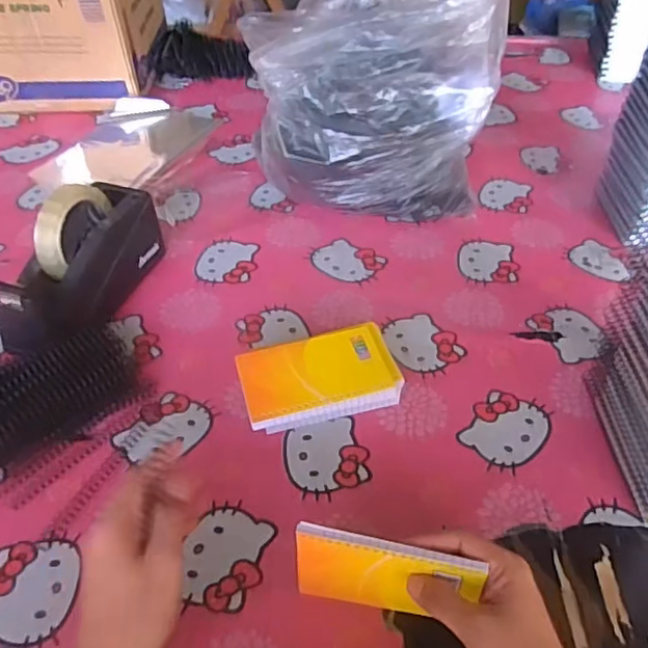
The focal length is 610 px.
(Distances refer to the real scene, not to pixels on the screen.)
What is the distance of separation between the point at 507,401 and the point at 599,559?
0.539 ft

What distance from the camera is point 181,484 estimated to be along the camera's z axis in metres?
0.42

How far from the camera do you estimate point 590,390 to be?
1.964 feet

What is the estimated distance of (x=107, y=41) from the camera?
977 millimetres

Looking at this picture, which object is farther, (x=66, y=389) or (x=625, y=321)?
(x=66, y=389)

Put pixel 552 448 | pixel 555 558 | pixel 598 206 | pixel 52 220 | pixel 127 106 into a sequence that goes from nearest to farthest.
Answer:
pixel 555 558 < pixel 552 448 < pixel 52 220 < pixel 598 206 < pixel 127 106

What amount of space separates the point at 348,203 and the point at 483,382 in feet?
0.98

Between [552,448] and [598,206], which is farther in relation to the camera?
[598,206]

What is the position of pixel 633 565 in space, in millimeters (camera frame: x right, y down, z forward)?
(246, 191, 478)

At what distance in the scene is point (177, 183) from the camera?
0.89m

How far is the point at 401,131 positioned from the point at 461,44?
0.12m

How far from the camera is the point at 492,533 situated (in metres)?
0.50

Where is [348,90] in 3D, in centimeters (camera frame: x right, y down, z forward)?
(2.9, -27.6, 72.2)

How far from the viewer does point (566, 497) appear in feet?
1.71

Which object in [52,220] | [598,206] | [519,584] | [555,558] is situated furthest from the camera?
[598,206]

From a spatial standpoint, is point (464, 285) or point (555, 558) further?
point (464, 285)

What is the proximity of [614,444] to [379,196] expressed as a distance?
40.6 centimetres

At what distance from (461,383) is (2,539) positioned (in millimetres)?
428

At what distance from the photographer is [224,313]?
695 mm

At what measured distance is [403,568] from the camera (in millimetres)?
426

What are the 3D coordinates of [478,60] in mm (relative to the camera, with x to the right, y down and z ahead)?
(179, -306, 701)

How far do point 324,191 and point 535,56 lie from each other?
69.8 cm

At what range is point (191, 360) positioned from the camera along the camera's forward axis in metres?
0.65
